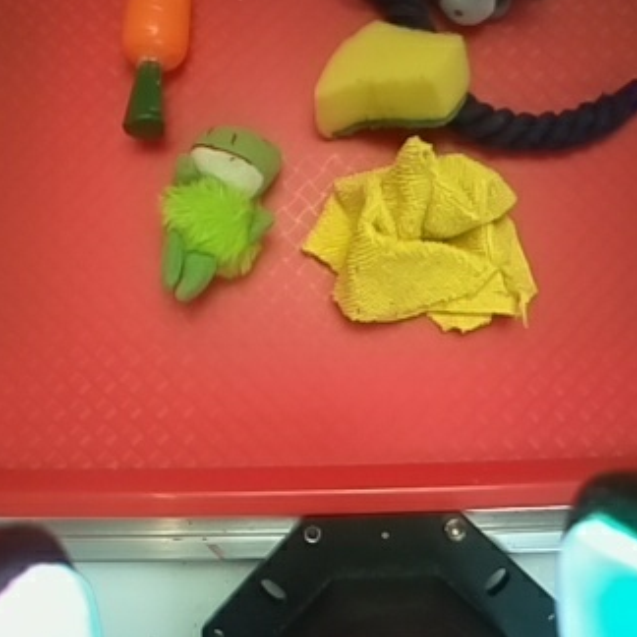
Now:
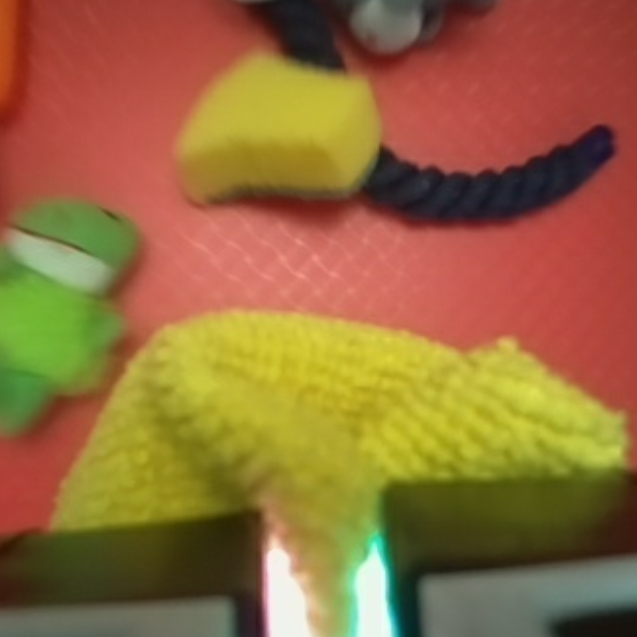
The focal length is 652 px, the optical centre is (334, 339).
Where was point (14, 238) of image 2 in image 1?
[195, 152]
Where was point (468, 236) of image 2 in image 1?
[532, 166]
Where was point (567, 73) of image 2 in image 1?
[608, 42]
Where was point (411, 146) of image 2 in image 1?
[488, 95]
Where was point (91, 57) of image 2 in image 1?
[242, 30]
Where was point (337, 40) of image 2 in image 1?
[431, 15]
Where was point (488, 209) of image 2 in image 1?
[549, 141]
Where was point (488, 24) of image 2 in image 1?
[546, 4]
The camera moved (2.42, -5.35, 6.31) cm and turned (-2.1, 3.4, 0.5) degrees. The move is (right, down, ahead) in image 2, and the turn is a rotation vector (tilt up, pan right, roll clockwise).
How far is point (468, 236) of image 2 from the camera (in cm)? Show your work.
Match in image 1: (532, 166)
Lens distortion: small
With the camera's turn undone = (532, 166) rotated by (2.1, -3.4, -0.5) degrees = (491, 142)
Parallax in y = 142 − 236 = -94 px
Pixels from centre = 142 − 339 = -197 px
Depth = (focal length × move down − pixels from centre × move ahead) / parallax = (652 × (-5.35) − (-197) × 6.31) / (-94) = (-3488.2 − (-1243.07)) / (-94) = -2245.13 / (-94) = 23.9 cm
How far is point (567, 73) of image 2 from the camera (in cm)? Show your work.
Match in image 1: (608, 42)
Lens distortion: too large to triangulate
Depth ≈ 23.5 cm
